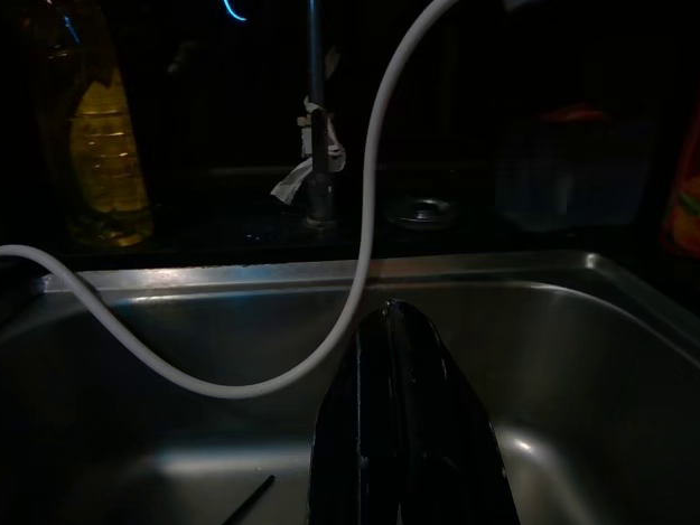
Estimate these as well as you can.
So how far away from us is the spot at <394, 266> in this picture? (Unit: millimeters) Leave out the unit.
422
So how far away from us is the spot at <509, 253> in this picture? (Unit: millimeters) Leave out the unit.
434
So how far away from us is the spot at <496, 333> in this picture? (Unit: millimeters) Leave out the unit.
433
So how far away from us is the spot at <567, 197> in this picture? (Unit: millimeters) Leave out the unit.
433
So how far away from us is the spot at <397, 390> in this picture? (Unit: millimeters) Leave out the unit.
75
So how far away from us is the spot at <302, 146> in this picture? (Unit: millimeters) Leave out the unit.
424
